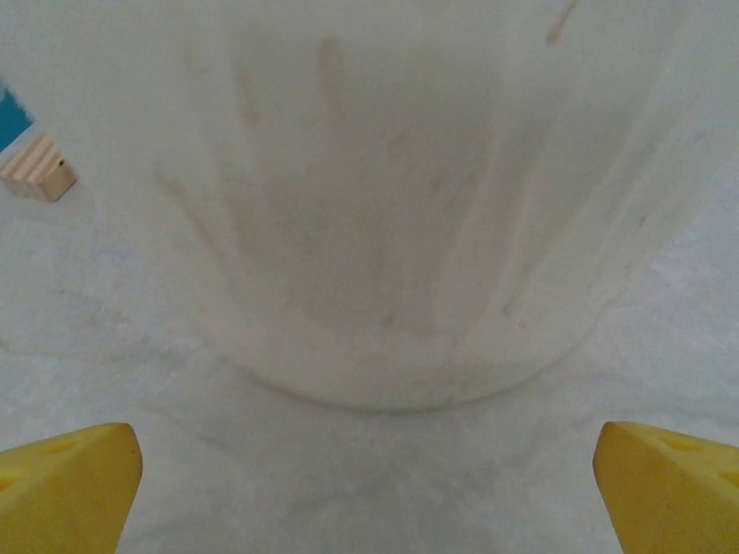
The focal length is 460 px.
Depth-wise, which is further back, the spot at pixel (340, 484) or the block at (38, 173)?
The block at (38, 173).
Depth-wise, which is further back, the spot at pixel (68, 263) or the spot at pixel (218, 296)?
The spot at pixel (68, 263).
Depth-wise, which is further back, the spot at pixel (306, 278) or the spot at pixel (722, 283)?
The spot at pixel (722, 283).
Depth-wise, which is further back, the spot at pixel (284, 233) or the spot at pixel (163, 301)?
The spot at pixel (163, 301).
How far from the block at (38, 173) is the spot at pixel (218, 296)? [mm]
187 mm.
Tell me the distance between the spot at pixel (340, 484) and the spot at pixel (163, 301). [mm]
108 mm.
